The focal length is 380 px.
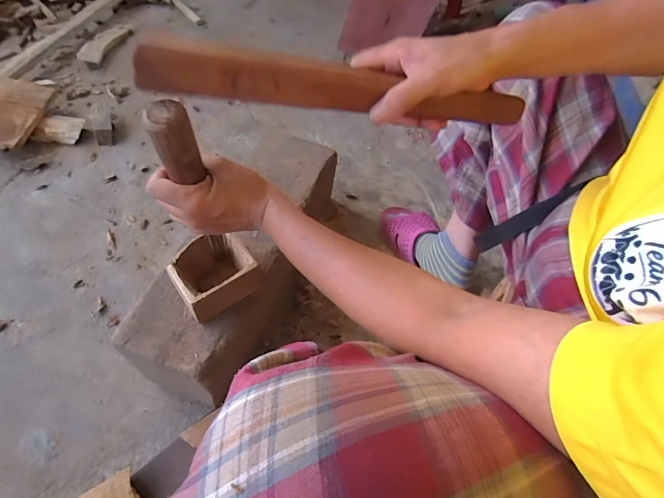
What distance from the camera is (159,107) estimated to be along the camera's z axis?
0.293m

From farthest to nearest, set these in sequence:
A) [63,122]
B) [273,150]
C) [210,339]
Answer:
[63,122] > [273,150] > [210,339]

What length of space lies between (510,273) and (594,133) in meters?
0.194

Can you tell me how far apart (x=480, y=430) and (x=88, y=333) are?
634 millimetres

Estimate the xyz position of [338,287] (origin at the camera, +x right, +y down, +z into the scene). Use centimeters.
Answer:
(0.5, 3.3, 32.1)

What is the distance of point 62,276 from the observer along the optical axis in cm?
65.7

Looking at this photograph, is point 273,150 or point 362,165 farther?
point 362,165

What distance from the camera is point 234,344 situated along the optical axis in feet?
1.640

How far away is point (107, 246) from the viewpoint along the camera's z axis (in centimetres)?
70.3

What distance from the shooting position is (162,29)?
119.0 cm

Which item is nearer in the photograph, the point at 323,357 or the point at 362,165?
the point at 323,357

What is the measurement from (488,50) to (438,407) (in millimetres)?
289

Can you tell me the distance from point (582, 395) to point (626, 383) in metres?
0.018

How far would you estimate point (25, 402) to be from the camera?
53.9 centimetres

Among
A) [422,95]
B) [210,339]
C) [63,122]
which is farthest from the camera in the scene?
[63,122]

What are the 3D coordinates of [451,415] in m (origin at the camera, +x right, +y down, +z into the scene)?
(0.054, 0.076, 0.176)

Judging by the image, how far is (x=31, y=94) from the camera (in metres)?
0.884

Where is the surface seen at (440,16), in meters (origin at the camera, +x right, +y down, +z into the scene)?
(0.389, -0.849, 1.396)

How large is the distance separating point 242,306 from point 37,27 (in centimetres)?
134.8

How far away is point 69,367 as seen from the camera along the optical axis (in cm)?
57.2

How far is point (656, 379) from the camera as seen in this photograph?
158mm

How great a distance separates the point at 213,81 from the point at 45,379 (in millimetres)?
553

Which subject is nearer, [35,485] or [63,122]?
[35,485]
